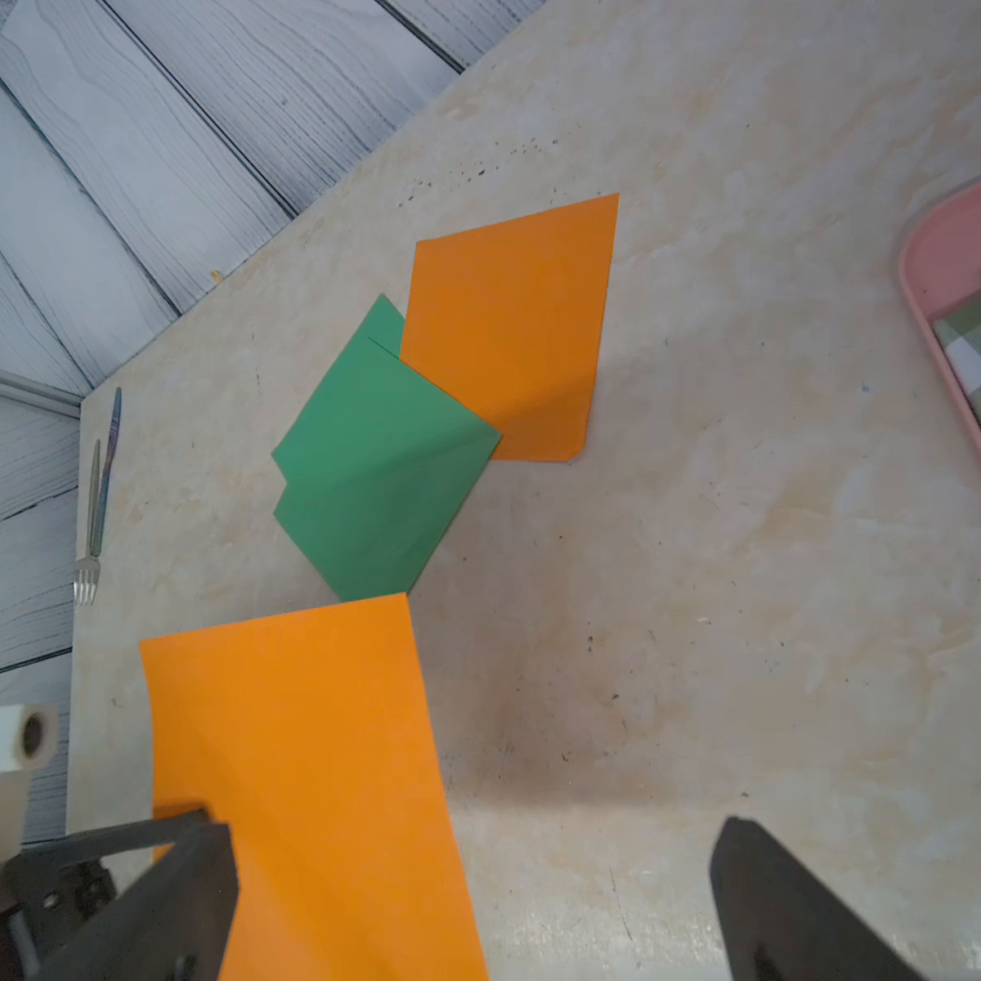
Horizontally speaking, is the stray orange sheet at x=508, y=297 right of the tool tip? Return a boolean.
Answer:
True
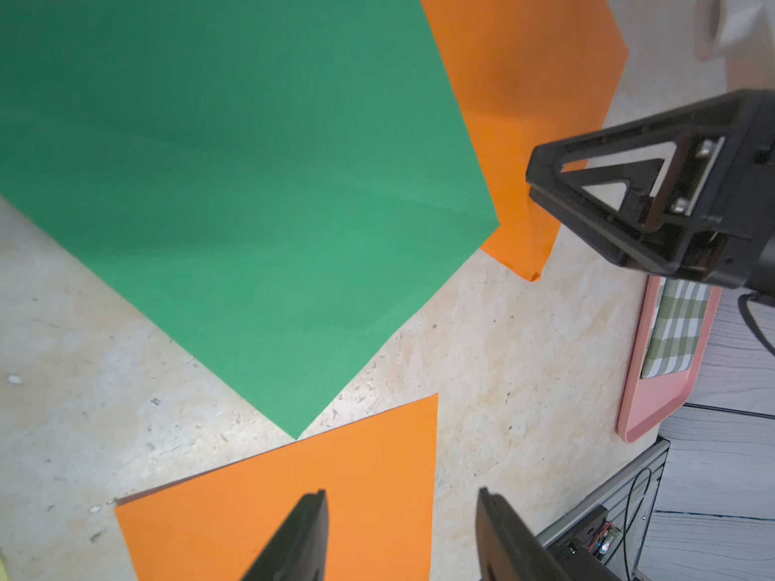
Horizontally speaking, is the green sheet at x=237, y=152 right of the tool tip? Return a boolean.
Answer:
False
